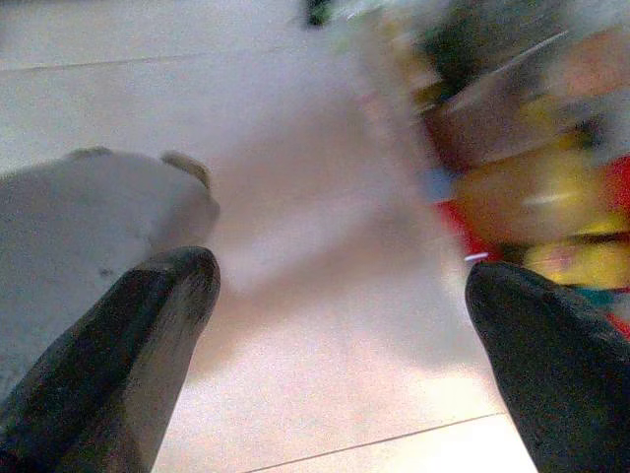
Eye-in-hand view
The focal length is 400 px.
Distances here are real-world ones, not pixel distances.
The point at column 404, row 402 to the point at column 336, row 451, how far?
0.122 m

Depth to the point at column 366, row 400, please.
0.579 m

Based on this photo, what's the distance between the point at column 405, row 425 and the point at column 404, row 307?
0.175 m

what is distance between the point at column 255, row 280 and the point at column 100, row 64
0.367 m

